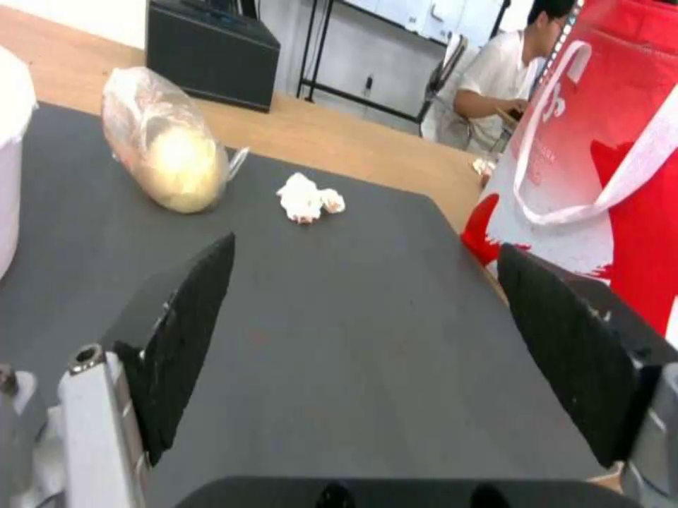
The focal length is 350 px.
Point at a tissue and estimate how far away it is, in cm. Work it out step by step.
Pixel: (308, 200)
Edge pixels: (279, 188), (329, 213)
Apparent span = √((329 − 279)² + (213 − 188)²) = 56 px
Physical span ≈ 6.8 cm
Depth = focal length × physical span / apparent span = 350 × 6.8 / 56 = 42.5 cm
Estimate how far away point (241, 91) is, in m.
0.581
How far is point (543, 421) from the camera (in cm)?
32.9
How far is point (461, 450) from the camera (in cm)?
27.6
